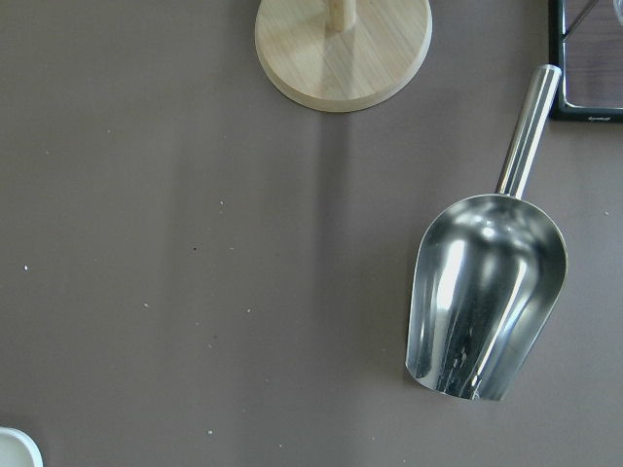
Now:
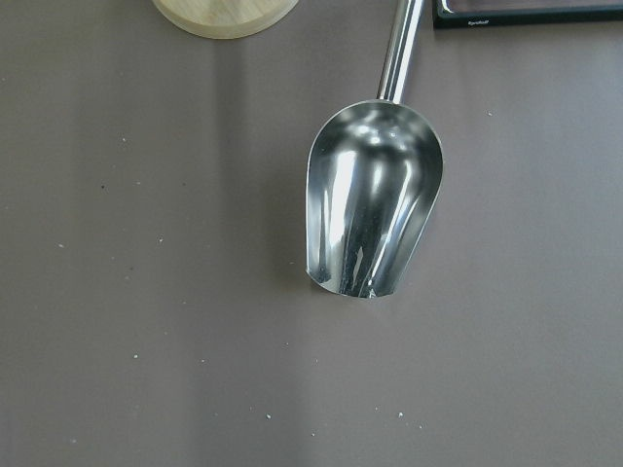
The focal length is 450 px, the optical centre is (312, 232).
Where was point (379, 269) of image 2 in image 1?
[484, 371]
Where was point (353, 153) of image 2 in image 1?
[463, 243]
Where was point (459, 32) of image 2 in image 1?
[577, 125]
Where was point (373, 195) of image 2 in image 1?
[482, 289]
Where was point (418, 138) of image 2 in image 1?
[536, 236]
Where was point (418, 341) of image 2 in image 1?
[517, 452]
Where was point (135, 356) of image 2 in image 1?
[210, 432]
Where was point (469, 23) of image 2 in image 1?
[589, 118]
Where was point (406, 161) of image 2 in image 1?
[521, 258]
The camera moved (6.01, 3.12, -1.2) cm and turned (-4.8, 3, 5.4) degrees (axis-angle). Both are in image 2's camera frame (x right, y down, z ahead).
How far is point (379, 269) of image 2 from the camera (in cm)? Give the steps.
Match in image 1: (484, 371)
Lens distortion: small
With the camera's turn undone = (484, 371) rotated by (4.8, -3, -5.4) degrees = (464, 314)
Parallax in x = 464 - 379 = 85 px
Pixels from centre = 464 - 312 = 152 px
Depth = (focal length * move right - pixels from centre * move ahead) / parallax = (450 * 6.01 - 152 * (-1.2)) / 85 = (2704.5 - (-182.4)) / 85 = 2886.9 / 85 = 34.0 cm
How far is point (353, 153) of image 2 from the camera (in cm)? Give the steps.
Match in image 1: (463, 243)
Lens distortion: small
With the camera's turn undone = (463, 243) rotated by (4.8, -3, -5.4) degrees = (436, 192)
Parallax in x = 436 - 353 = 83 px
Pixels from centre = 436 - 312 = 124 px
Depth = (focal length * move right - pixels from centre * move ahead) / parallax = (450 * 6.01 - 124 * (-1.2)) / 83 = (2704.5 - (-148.8)) / 83 = 2853.3 / 83 = 34.4 cm
